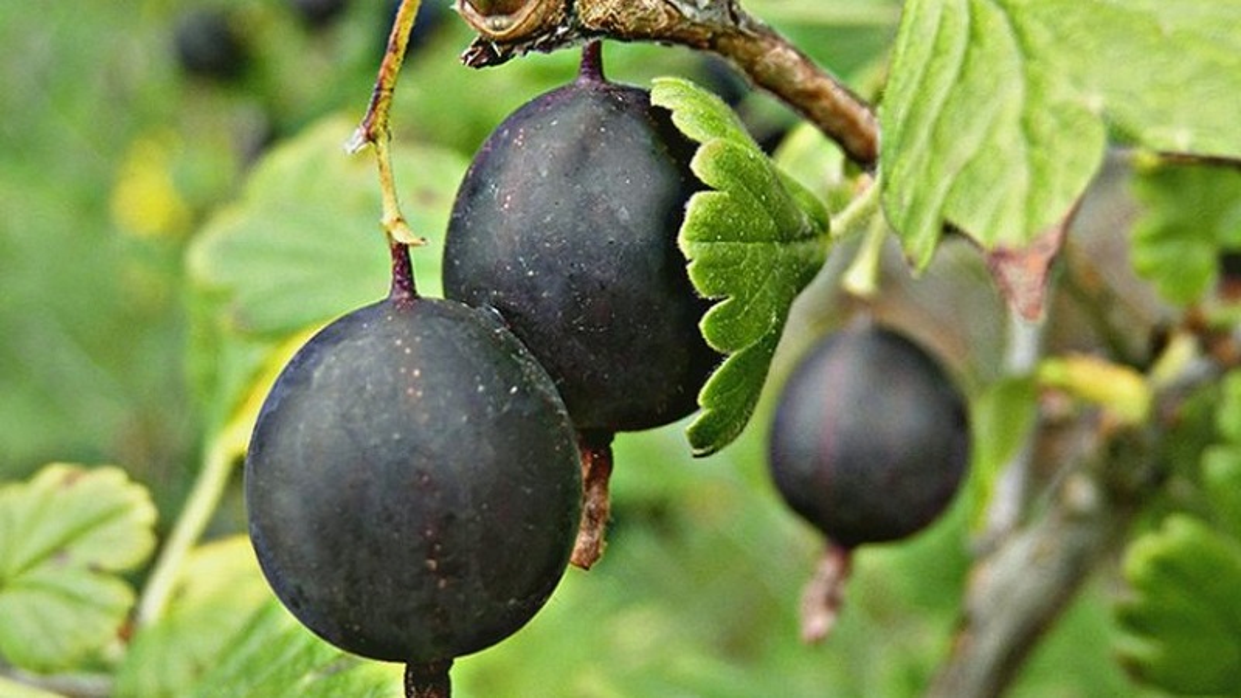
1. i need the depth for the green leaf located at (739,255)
approximately 0.115 meters
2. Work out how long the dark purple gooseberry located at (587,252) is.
approximately 0.016 meters
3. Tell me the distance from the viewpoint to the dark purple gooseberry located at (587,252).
approximately 0.110 meters
